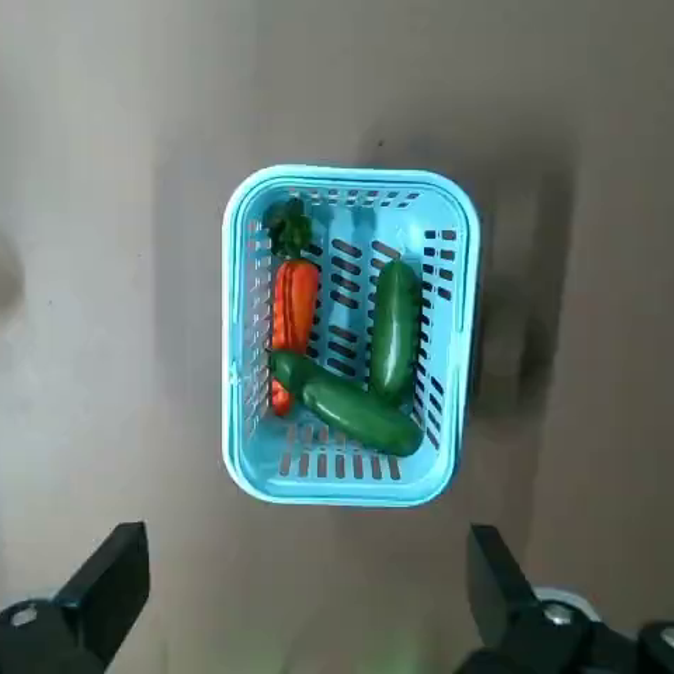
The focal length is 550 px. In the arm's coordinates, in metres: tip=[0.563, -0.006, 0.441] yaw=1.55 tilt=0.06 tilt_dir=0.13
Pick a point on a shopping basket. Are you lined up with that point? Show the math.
Shopping basket: at (450, 343)
Where the gripper would land: (331, 320)
Gap right in the image ≈ 0.100 m
Gap up in the image ≈ -0.002 m
Image right, in the arm's axes = (cos(yaw), sin(yaw)) = (cos(1.55), sin(1.55)) = (0.021, 1.000)
Image up, in the arm's axes = (-sin(yaw), cos(yaw)) = (-1.000, 0.021)
Move = gap right * image right + gap up * image up = 0.100 * (0.021, 1.000) + (-0.002) * (-1.000, 0.021) = (0.004, 0.100) m
New position = tip + move = (0.563, -0.006) + (0.004, 0.100) = (0.567, 0.094) m
Distance to move = sqrt(0.004^2 + 0.100^2) = 0.100 m
Lined up (within 0.02 m)? 0.100 >= 0.02, so no
